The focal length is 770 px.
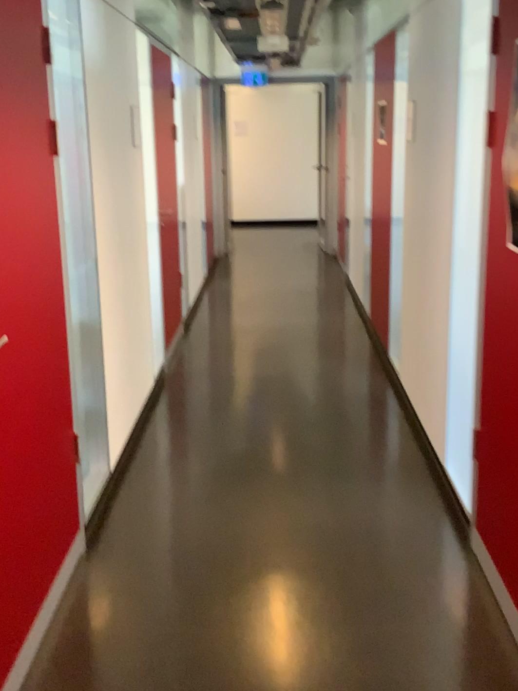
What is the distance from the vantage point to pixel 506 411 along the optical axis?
2419 mm

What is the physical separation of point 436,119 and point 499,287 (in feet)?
4.37

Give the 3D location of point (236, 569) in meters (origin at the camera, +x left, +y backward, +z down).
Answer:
(0.08, -2.86, 0.80)

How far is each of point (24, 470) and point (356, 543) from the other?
1.31m

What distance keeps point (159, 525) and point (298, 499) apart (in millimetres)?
605

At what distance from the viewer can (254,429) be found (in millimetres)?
4103

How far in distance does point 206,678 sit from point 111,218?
7.23 feet

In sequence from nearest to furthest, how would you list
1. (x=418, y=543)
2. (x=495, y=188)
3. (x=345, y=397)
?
(x=495, y=188) < (x=418, y=543) < (x=345, y=397)

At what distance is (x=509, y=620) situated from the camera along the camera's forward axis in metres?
2.38

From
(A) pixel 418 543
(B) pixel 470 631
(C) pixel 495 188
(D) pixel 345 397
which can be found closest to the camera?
(C) pixel 495 188

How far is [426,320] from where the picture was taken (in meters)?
3.88

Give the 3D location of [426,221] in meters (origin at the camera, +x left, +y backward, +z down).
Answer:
(-0.84, -3.83, -0.62)

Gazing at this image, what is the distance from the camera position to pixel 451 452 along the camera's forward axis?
3199 millimetres

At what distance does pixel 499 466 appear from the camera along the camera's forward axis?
249 centimetres

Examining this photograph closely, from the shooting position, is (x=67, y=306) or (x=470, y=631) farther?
(x=67, y=306)

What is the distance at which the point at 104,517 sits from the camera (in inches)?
127

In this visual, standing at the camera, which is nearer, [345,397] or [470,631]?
[470,631]

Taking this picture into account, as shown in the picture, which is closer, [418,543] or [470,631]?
[470,631]

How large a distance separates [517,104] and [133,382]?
8.47 ft

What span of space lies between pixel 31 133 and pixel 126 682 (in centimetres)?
166

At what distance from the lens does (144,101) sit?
14.3ft

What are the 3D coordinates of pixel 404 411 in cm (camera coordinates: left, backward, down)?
(-80, -428, 36)

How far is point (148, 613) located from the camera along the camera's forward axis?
262cm
